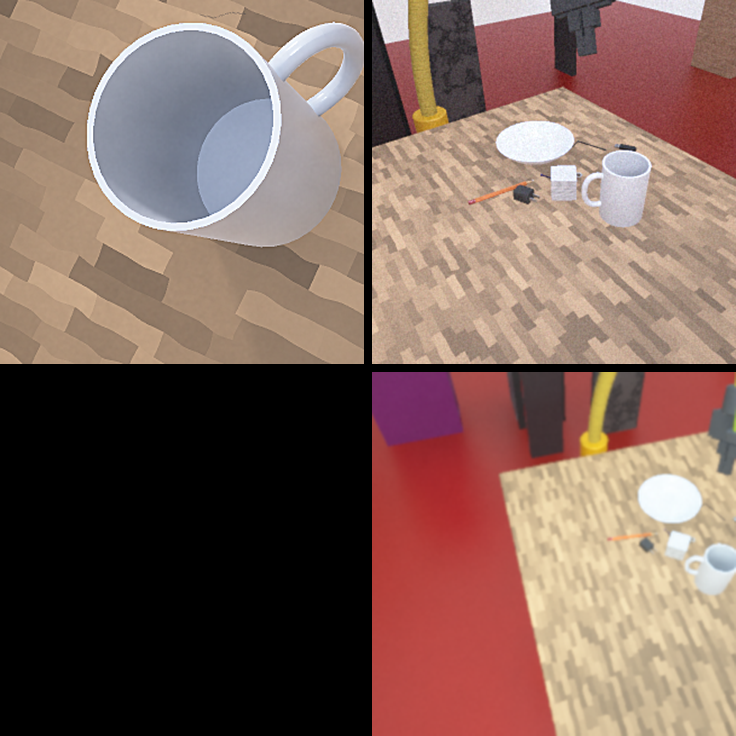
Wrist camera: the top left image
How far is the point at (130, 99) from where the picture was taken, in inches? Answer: 12.5 inches
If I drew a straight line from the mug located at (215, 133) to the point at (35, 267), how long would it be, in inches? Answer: 5.3 inches
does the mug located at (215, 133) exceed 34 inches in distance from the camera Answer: no
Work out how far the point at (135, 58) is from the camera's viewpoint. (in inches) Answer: 11.9 inches
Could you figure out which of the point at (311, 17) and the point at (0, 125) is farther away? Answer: the point at (0, 125)
